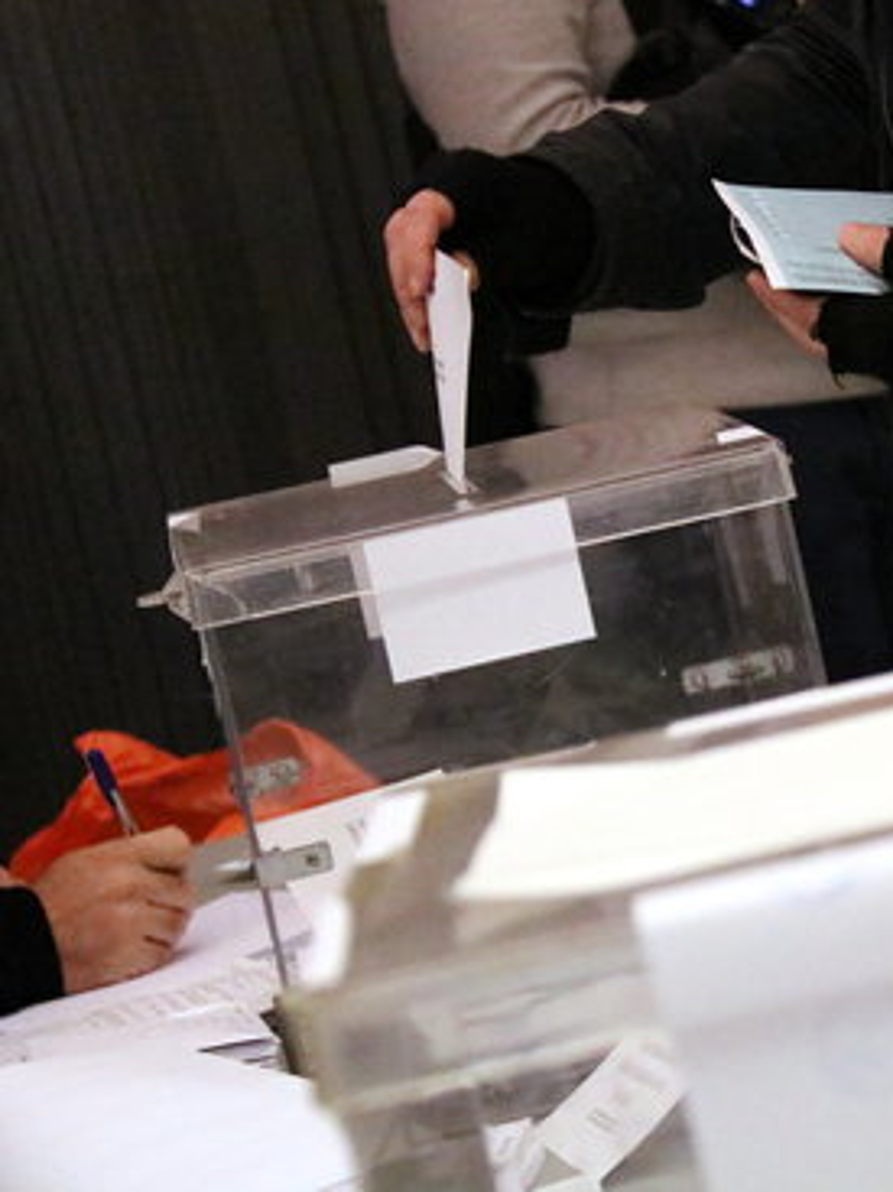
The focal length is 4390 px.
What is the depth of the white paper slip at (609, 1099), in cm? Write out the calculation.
Endpoints: (670, 1046), (559, 1161)
Actual size ≈ 7.6 cm
Size in pixels = √((670 − 559)² + (1161 − 1046)²) = 160 px
Distance from the camera = focal length × actual size / size in pixels = 4390 × 7.6 / 160 = 208.5 cm
